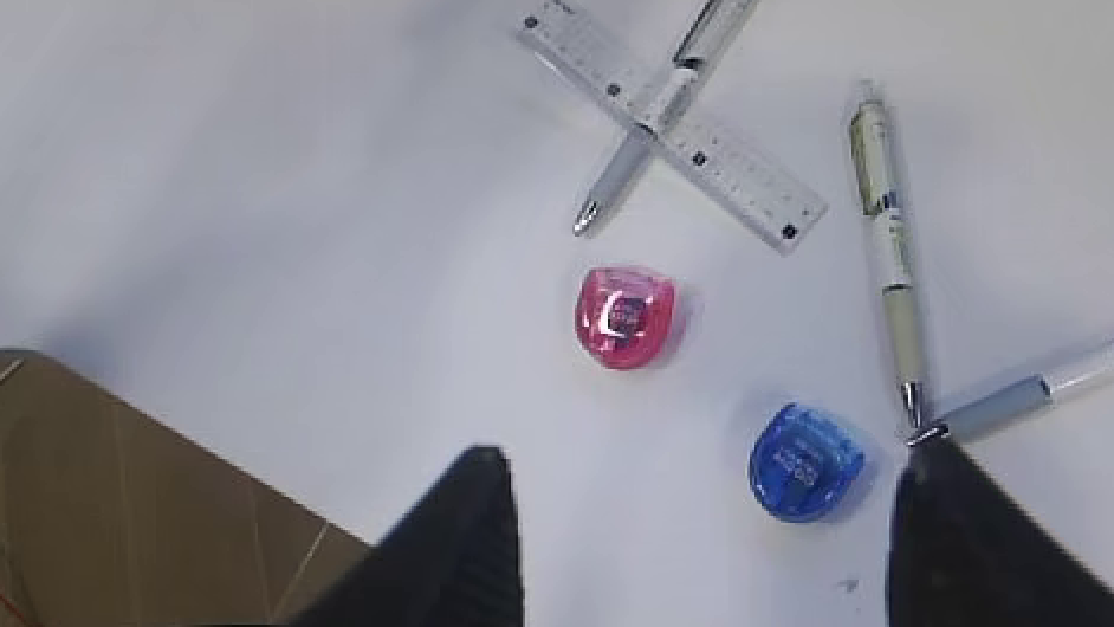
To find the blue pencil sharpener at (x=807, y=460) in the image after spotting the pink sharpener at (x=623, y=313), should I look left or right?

Right

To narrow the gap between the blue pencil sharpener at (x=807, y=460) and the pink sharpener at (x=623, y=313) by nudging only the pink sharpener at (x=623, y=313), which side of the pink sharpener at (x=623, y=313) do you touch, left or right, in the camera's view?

Left

